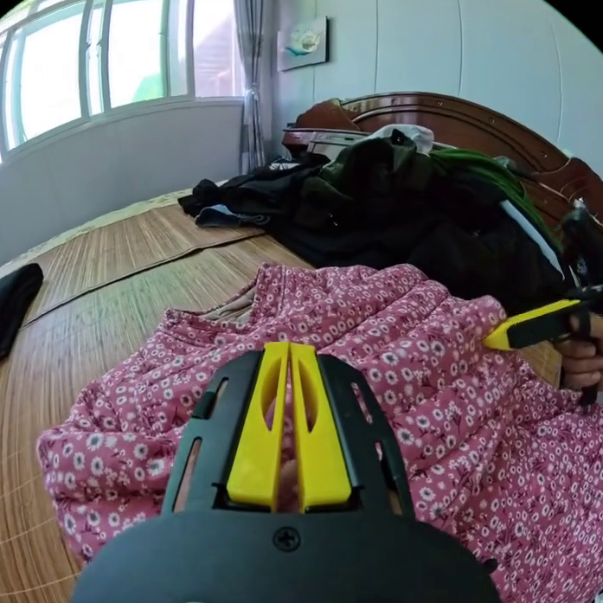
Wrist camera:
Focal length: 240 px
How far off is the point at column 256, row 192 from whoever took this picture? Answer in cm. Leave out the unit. 68.7
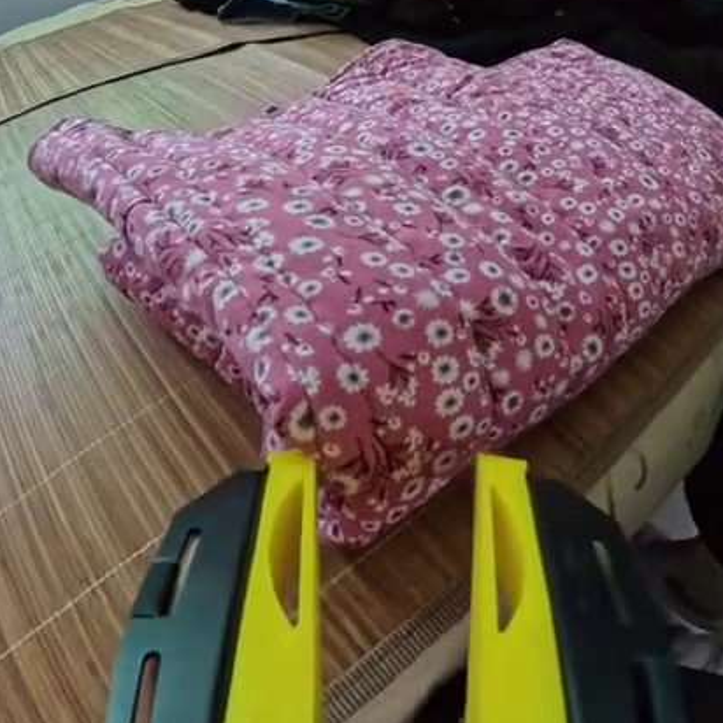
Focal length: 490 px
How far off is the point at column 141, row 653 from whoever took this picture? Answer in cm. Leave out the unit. 6.7
